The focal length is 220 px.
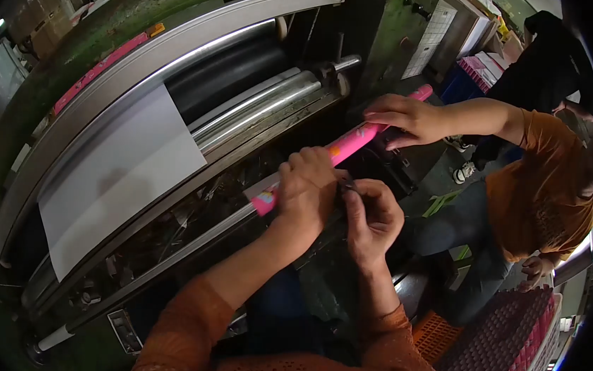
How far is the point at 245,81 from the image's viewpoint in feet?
1.36

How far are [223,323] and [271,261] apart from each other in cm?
11.8

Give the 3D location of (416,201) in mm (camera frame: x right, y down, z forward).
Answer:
(777, 108, 1245)

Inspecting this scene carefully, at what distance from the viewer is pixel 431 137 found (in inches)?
11.84

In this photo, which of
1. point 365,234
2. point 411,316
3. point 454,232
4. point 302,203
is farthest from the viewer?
point 411,316

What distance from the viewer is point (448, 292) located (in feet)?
2.59

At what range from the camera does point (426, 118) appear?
0.29 meters

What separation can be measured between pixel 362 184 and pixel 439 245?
2.021 ft

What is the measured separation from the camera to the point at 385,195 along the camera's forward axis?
0.23m

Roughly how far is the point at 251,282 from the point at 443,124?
0.39 metres

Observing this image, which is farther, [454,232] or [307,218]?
[454,232]

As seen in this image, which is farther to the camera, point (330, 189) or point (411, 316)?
point (411, 316)

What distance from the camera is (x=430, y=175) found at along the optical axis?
1.27m

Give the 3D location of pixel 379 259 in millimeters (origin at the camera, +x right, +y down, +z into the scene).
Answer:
(108, 95, 253)

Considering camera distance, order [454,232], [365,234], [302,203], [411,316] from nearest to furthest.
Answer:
[365,234] → [302,203] → [454,232] → [411,316]

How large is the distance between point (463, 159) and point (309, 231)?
63.27 inches

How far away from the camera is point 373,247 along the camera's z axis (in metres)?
0.24

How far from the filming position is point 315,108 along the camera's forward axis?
1.238 feet

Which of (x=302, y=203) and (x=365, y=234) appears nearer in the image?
(x=365, y=234)

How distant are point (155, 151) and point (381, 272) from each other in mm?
403

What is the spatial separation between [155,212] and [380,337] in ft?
1.43

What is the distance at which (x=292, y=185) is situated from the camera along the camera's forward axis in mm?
270

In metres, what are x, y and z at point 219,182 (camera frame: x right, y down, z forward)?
(-0.347, -0.014, 0.930)
